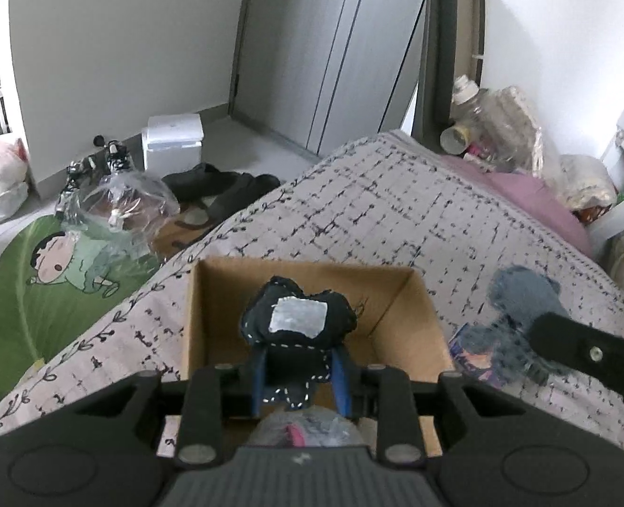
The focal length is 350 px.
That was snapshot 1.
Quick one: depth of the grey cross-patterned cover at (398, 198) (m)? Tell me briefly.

0.460 m from the camera.

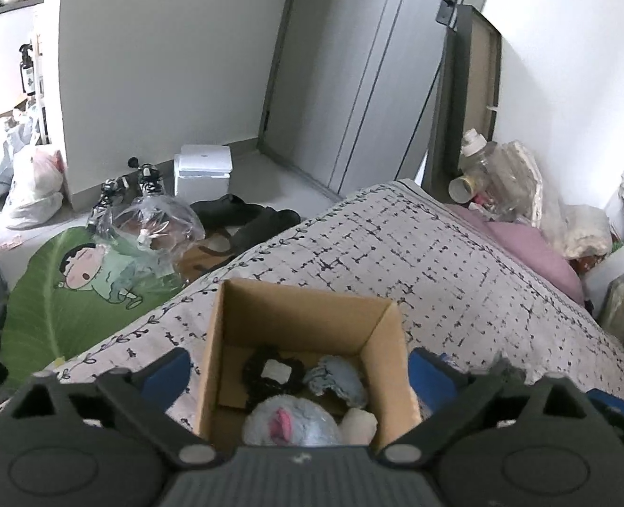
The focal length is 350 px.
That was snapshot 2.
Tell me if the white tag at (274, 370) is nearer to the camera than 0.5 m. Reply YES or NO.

YES

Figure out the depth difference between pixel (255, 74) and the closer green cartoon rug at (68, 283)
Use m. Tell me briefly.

About 0.529 m further away.

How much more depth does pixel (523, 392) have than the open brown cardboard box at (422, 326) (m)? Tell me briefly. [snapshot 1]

0.069 m more distance.

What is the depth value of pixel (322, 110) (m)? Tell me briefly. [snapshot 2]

Depth: 1.358 m.

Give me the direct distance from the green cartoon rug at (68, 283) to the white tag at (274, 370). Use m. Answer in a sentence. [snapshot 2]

It's about 0.861 m.

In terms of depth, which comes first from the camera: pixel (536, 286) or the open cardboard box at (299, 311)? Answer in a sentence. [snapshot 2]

The nearer one is the open cardboard box at (299, 311).

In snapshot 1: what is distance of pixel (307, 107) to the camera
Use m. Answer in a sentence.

I'd estimate 1.289 m.

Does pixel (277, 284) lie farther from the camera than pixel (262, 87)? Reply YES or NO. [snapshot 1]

NO

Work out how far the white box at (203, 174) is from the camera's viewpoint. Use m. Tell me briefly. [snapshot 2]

Roughly 1.174 m.

